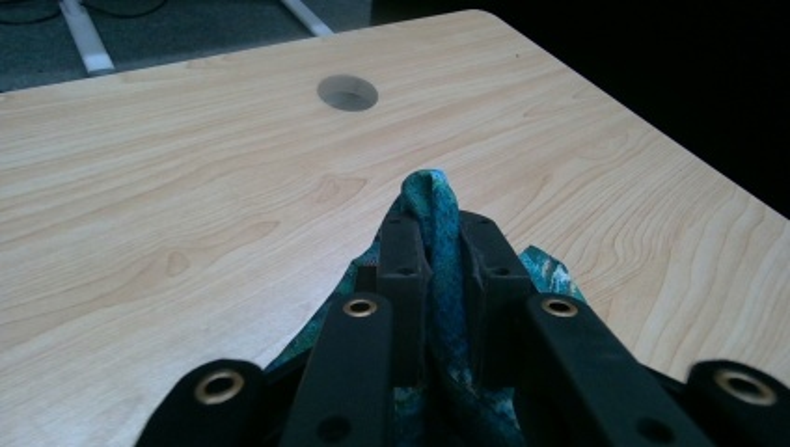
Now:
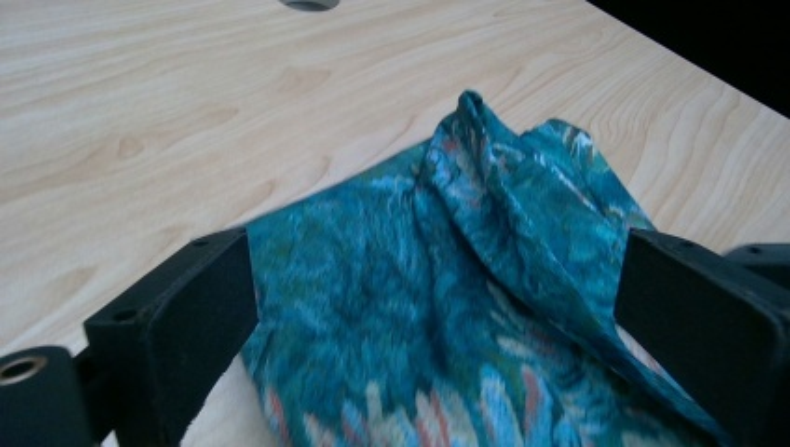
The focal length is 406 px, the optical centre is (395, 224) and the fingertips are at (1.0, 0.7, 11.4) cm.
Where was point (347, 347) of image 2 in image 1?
out of view
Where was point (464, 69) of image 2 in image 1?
[494, 177]
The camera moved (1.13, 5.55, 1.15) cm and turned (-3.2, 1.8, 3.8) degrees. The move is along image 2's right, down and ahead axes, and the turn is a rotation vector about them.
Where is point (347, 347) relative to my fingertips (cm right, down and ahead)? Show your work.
Same point in image 1: out of view, so can't triangulate
Depth ≈ 14.5 cm
Right of the camera = (x - centre x) × depth / focal length = (347 - 395) × 14.5 / 406 = -1.7 cm
Down from the camera = (y - centre y) × depth / focal length = (347 - 224) × 14.5 / 406 = 4.4 cm
From the fingertips = (right, down, depth) - fingertips = (-1.7, 4.4, 14.5) - (1.0, 0.7, 11.4) = (-2.7, 3.7, 3.1) cm
Between the fingers? no
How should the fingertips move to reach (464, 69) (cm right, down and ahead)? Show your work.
Same point in image 1: (494, 177)
Lens distortion: small
Corrected for the turn = (494, 177) rotated by (3.2, -1.8, -3.8) degrees = (477, 148)
Disparity in y = 148 - 69 = 79 px
Pixels from centre = 148 - 224 = -76 px
Depth = (focal length × move down - pixels from centre × move ahead) / disparity = (406 × 5.55 - (-76) × 1.15) / 79 = (2253.3 - (-87.4)) / 79 = 2340.7 / 79 = 29.6 cm
Right of the camera = (x - centre x) × depth / focal length = (464 - 395) × 29.6 / 406 = 5.0 cm
Down from the camera = (y - centre y) × depth / focal length = (69 - 224) × 29.6 / 406 = -11.3 cm
From the fingertips = (right, down, depth) - fingertips = (5.0, -11.3, 29.6) - (1.0, 0.7, 11.4) = (4.0, -12.0, 18.2) cm
Between the fingers? no
